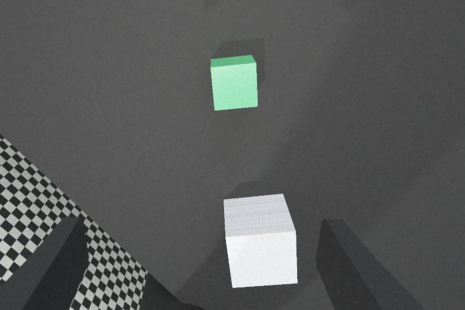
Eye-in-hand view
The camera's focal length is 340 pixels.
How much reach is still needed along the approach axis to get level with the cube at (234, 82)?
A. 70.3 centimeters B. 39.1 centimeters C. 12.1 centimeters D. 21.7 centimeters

C

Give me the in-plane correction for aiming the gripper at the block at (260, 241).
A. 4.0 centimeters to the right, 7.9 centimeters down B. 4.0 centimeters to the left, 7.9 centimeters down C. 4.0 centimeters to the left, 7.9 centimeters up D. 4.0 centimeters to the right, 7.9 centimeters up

A

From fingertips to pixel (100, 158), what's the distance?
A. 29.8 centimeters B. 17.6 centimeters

B

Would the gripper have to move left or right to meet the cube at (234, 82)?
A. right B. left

A

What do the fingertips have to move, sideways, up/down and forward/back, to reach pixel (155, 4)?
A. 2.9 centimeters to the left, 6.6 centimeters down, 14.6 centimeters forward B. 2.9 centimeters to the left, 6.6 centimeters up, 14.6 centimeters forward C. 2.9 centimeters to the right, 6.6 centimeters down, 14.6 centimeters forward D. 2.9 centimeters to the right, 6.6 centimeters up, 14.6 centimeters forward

B

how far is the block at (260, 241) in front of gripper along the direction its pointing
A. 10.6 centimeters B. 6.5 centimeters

A

